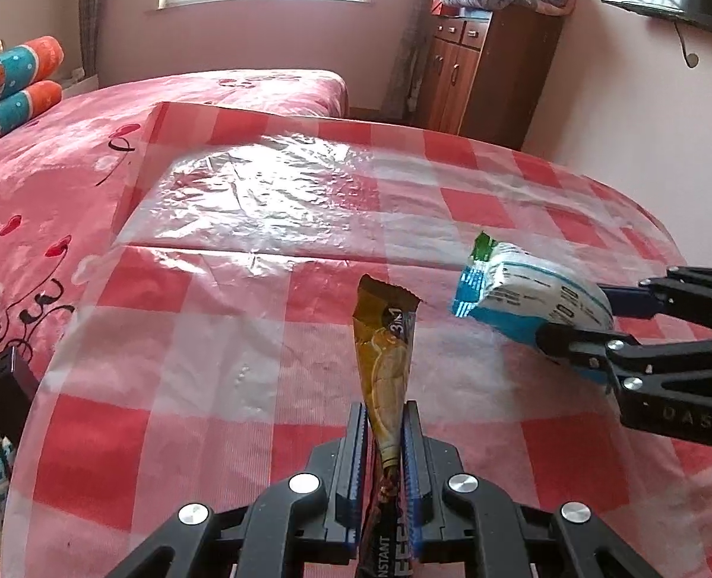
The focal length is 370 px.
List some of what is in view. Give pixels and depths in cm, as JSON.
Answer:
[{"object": "crinkly foil coffee sachet", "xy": [386, 361], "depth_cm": 11.1}]

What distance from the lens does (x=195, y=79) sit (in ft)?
3.807

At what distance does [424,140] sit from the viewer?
0.369 metres

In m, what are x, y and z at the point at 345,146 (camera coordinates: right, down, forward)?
(-0.012, -0.144, 0.350)

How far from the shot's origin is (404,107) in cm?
220.2

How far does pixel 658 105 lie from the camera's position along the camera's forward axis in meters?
0.633

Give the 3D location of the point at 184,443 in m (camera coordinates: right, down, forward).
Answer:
(-0.072, 0.061, 0.128)

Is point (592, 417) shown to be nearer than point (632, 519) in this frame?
No

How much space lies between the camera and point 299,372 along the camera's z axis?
161 millimetres

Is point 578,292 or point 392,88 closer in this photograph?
point 578,292

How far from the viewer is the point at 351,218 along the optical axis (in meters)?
0.256

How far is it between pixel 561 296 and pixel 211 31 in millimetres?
2636

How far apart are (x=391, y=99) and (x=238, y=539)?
2536mm

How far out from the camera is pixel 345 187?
287 mm

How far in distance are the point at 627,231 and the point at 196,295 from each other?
0.428 metres

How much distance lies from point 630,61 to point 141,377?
1306 mm

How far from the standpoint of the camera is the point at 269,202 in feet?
0.852
